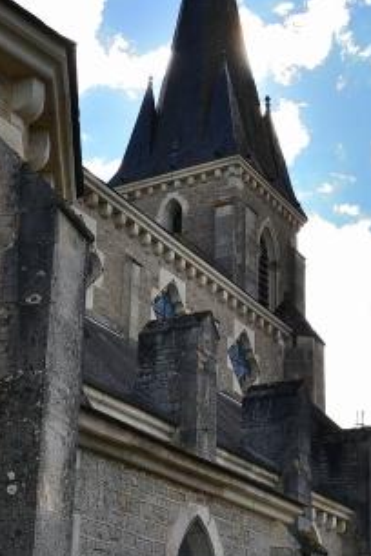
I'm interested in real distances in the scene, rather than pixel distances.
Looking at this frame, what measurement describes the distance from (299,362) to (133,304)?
7.91m

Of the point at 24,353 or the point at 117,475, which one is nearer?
the point at 24,353

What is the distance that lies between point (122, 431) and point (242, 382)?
15.1 metres

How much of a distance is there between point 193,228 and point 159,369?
1553cm

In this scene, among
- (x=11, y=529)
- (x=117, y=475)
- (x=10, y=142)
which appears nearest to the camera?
(x=11, y=529)

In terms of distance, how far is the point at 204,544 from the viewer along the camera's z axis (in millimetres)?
11370

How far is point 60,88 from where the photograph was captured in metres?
7.63

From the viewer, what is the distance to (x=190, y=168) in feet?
98.3

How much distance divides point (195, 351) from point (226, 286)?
442 inches

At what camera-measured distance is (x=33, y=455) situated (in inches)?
244

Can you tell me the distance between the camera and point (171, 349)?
44.7 ft

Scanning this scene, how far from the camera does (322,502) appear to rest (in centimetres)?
2042

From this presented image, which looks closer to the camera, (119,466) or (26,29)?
(26,29)

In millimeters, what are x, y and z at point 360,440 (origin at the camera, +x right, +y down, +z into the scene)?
(3854, 3567, 22216)

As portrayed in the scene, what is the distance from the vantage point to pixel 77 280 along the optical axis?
7.04 m

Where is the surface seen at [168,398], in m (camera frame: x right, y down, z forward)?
(-0.23, 1.60, 13.45)

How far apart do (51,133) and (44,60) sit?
0.80 metres

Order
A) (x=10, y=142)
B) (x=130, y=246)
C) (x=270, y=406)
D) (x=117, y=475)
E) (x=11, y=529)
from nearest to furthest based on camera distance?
1. (x=11, y=529)
2. (x=10, y=142)
3. (x=117, y=475)
4. (x=270, y=406)
5. (x=130, y=246)

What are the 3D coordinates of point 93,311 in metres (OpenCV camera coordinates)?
(-1.76, 0.65, 19.62)

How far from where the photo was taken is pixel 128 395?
12710 mm

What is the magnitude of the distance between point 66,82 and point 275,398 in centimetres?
919

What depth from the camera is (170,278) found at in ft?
73.9

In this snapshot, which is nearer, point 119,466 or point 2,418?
point 2,418
